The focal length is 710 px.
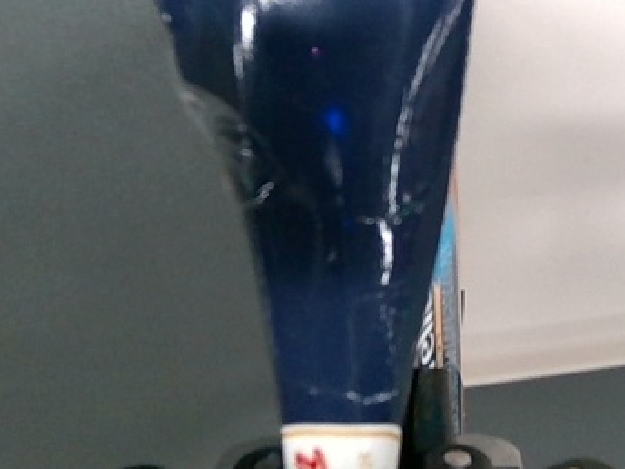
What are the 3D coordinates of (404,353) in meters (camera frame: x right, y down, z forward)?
(0.013, 0.016, 0.096)

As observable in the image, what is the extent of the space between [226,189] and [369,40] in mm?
123

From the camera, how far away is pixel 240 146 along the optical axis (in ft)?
0.286

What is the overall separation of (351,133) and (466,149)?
0.118 m

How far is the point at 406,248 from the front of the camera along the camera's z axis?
0.090 meters

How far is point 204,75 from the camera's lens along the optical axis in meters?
0.085

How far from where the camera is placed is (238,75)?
3.30 inches

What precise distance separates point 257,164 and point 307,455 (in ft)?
0.136

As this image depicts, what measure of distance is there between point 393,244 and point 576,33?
11.7 cm

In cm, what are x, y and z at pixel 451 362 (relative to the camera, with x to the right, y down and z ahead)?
(3.0, 2.7, 15.1)

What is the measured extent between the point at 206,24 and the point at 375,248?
3.4 centimetres

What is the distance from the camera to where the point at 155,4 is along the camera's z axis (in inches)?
6.68

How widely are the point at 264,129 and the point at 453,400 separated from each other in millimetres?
80

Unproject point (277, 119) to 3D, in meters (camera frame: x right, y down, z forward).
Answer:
(-0.004, -0.014, 0.085)

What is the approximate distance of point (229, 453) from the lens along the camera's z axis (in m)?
0.135

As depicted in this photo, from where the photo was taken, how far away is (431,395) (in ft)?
0.460

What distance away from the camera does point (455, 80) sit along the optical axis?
3.31 inches

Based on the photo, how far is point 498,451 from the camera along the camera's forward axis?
0.135 m
